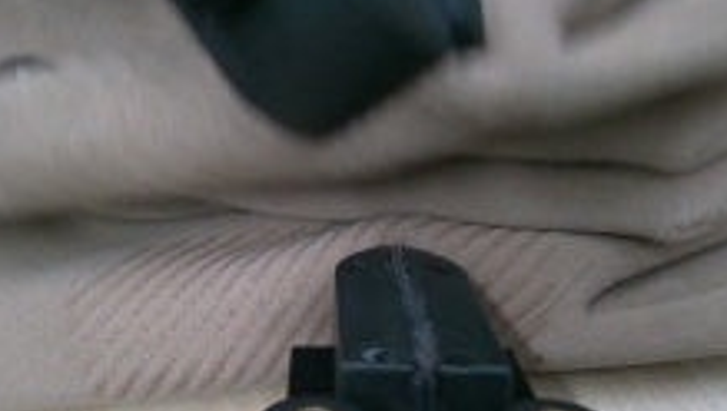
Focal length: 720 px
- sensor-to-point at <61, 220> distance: 11 cm.
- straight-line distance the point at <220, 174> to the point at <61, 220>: 3 cm.
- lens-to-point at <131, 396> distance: 10 cm.
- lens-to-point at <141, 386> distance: 10 cm.
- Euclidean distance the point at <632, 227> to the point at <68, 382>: 8 cm.
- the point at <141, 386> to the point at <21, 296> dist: 2 cm.
